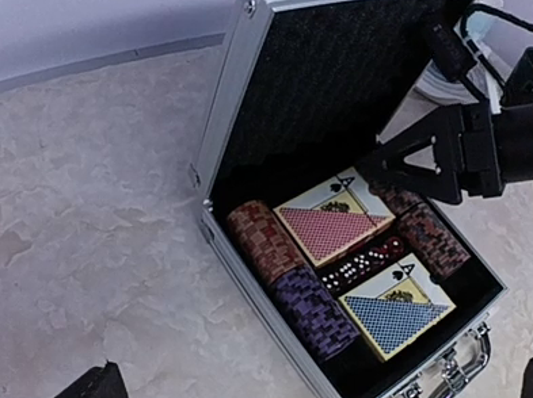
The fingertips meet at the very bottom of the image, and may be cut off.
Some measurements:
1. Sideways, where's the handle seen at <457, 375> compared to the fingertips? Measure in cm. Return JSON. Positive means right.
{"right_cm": 12}
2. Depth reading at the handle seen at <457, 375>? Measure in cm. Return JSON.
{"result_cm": 36}
